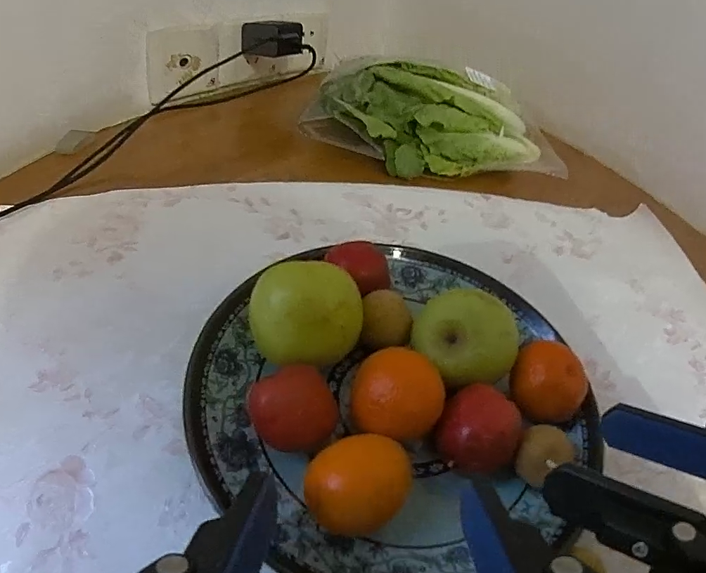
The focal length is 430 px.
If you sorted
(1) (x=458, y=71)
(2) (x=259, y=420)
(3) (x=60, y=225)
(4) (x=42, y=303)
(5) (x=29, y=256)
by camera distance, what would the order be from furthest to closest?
(1) (x=458, y=71), (3) (x=60, y=225), (5) (x=29, y=256), (4) (x=42, y=303), (2) (x=259, y=420)

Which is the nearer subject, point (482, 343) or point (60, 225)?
point (482, 343)

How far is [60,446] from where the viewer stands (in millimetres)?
136

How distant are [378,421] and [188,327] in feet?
0.34

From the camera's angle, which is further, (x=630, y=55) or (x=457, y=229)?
(x=630, y=55)

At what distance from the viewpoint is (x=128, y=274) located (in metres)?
0.21

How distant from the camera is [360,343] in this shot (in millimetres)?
177

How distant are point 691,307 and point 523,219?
0.539 ft

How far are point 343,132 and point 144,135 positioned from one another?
194 mm

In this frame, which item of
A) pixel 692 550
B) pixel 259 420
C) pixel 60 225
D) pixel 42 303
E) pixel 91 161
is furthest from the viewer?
pixel 91 161

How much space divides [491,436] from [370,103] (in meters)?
0.29

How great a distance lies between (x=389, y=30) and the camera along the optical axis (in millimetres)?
630

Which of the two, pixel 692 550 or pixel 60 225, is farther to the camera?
pixel 60 225

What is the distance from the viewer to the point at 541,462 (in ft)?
0.45

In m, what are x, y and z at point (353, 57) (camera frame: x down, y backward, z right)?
(-0.367, -0.613, -0.002)

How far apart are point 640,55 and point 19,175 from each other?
28.05 inches

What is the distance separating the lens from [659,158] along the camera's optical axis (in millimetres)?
459

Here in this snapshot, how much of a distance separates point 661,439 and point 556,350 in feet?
0.19

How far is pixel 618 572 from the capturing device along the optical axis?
0.13m

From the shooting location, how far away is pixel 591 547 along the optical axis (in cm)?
13.5

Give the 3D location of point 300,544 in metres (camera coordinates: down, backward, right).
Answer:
(0.081, -0.118, -0.018)

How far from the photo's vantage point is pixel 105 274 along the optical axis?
213 millimetres

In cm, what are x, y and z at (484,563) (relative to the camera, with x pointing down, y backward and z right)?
(6.3, -8.1, 3.1)
